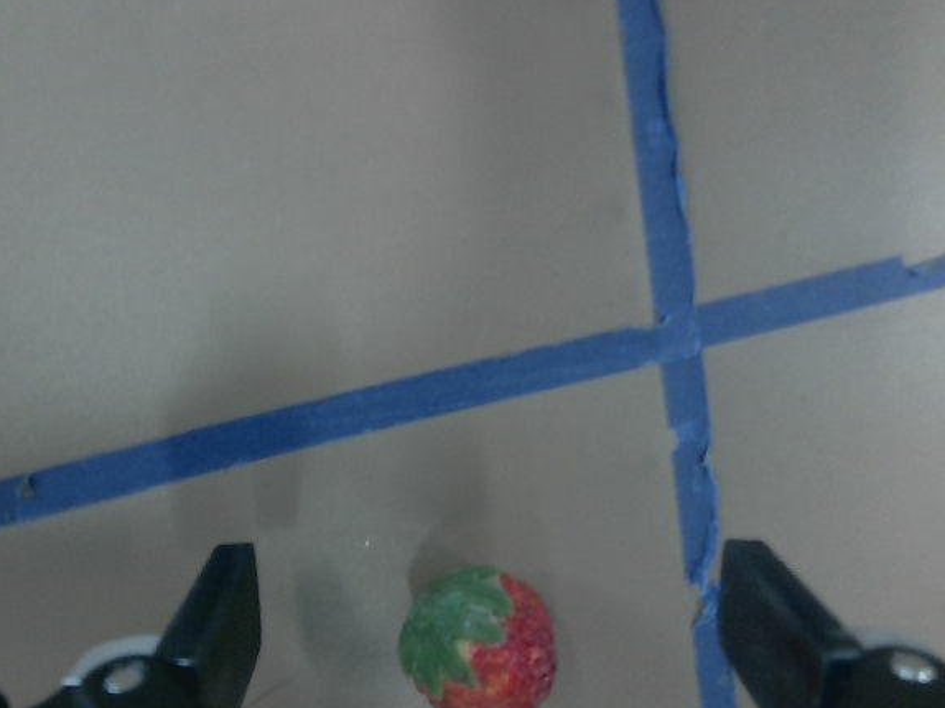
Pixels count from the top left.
The Euclidean distance from the gripper fingertips to the strawberry at (478,657) is 0.020 meters.
